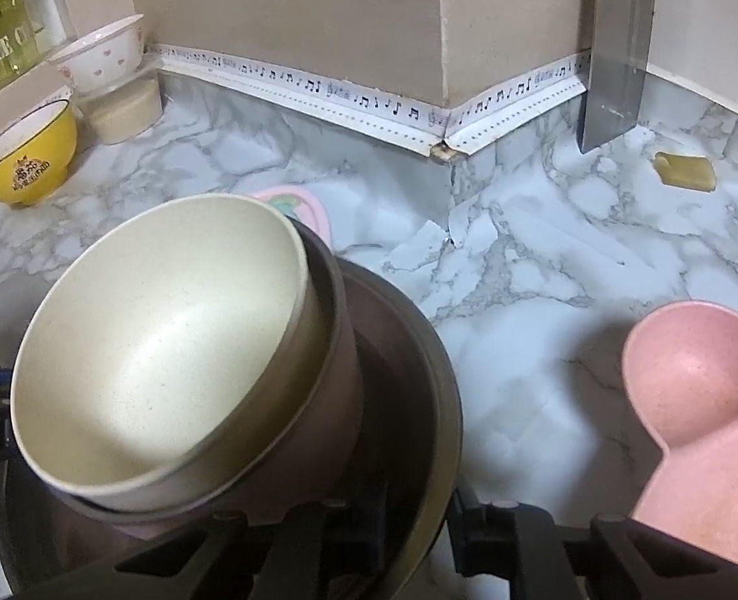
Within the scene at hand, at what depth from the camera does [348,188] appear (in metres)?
0.341

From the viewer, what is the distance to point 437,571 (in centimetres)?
16.8

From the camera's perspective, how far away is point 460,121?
0.869 feet

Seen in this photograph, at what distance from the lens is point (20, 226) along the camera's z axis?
415mm

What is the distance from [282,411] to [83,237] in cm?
34.8

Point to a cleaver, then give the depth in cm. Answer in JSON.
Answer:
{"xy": [617, 53], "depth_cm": 30.7}

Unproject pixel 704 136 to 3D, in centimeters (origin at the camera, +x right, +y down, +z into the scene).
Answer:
(28.5, -15.5, 33.7)

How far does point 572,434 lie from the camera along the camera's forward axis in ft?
0.657

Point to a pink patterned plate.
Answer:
[290,203]

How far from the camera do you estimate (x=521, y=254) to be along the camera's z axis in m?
0.280

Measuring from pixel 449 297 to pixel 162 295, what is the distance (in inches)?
5.93

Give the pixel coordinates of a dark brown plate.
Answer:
(428,368)

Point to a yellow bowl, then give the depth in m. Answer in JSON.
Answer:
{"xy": [27, 163], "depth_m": 0.382}

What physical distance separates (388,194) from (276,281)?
0.171 metres

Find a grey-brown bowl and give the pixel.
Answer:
[330,407]

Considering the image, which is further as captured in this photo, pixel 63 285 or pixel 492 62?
pixel 492 62

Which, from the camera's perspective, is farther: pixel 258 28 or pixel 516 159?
pixel 258 28

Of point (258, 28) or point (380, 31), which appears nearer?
point (380, 31)

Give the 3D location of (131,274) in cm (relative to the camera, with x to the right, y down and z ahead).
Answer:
(-9.0, -1.2, 16.9)

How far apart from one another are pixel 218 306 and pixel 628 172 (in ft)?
1.034

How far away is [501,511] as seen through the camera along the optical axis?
0.294ft

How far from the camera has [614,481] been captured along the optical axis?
0.181m

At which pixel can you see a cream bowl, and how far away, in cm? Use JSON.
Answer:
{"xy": [164, 348], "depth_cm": 17.4}
